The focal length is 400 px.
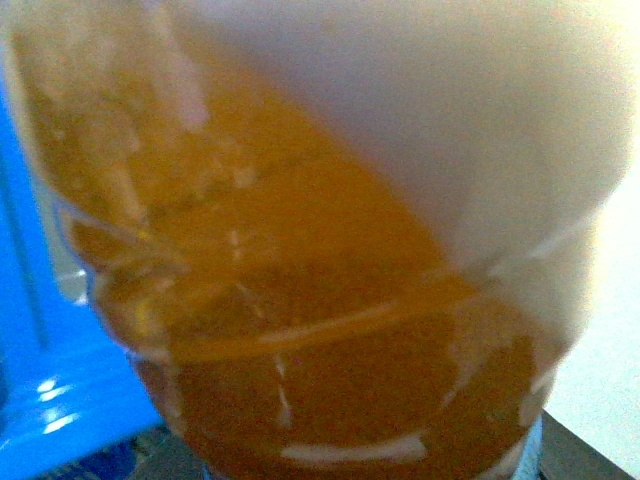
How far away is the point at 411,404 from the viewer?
3.48 inches

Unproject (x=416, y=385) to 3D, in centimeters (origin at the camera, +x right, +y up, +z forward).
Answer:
(2.3, -3.3, 9.4)

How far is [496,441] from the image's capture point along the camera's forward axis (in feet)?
0.265

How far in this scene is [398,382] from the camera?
0.097m

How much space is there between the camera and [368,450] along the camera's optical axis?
0.276ft

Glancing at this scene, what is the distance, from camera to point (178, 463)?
0.080 m

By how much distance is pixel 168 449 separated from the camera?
0.087m

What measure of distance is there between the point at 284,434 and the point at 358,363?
1.21 inches

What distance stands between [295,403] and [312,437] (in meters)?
0.011

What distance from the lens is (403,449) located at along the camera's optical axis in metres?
0.084

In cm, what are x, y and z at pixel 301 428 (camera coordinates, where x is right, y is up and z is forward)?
(-0.4, -4.2, 9.0)

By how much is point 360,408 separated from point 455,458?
0.072 ft

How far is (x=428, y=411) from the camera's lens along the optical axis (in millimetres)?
87

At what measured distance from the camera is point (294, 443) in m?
0.087

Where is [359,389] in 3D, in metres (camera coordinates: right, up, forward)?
(0.009, -0.035, 0.096)
